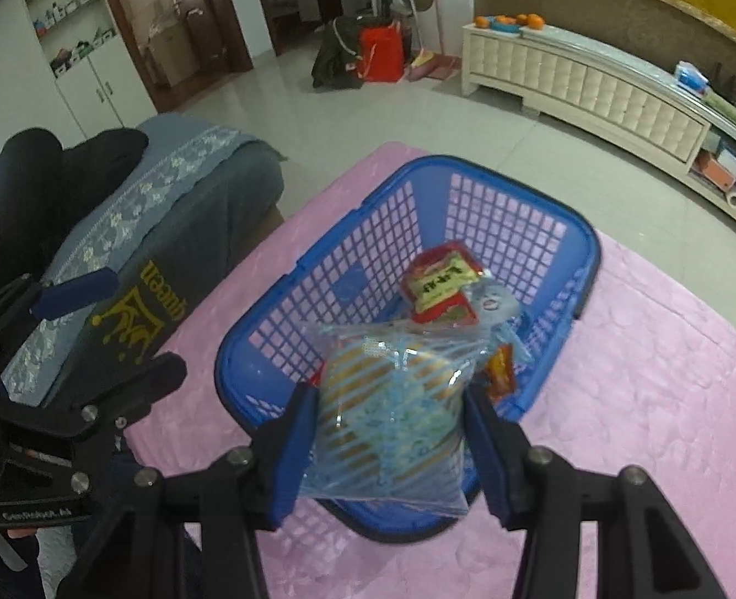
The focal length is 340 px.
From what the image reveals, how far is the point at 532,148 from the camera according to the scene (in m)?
1.111

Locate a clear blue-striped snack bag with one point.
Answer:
(392, 418)

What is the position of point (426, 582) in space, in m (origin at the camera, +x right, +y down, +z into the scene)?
(0.044, 0.234, 0.204)

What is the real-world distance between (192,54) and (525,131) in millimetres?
3205

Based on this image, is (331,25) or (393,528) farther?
(331,25)

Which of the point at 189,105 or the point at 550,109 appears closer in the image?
the point at 550,109

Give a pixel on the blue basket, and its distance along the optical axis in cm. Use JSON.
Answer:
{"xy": [497, 215], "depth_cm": 27.4}

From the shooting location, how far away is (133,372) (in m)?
0.102

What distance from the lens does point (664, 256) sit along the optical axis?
0.785 m

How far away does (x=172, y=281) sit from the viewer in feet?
1.893

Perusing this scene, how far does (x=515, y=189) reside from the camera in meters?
0.243

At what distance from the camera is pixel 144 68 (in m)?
1.481

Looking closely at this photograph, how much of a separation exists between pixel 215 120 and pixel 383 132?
3.827 ft

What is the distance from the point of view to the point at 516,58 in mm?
1059

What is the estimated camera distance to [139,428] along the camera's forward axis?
0.312m

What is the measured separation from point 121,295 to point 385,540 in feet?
1.956

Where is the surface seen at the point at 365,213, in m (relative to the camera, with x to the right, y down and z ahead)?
(-0.002, -0.065, 0.253)

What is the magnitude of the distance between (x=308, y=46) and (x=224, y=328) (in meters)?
2.901

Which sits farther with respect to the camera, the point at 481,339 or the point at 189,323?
the point at 189,323
